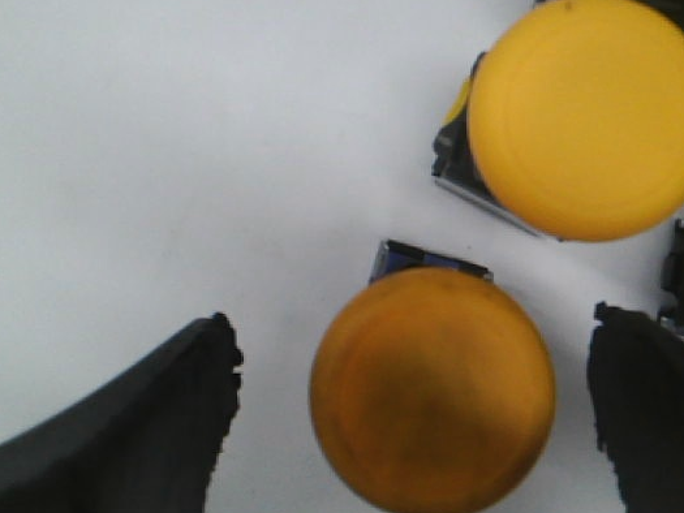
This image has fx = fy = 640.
The estimated depth of the larger bright yellow round button at (x=592, y=117) from the camera is 9.9 centimeters.
The scene depth at the white desk at (x=190, y=121) is 17.3 centimeters.
The depth of the round orange-yellow push button at (x=433, y=412) is 9.7 centimeters.
The span of the round orange-yellow push button at (x=433, y=412) from edge to edge is 3.8 centimeters.
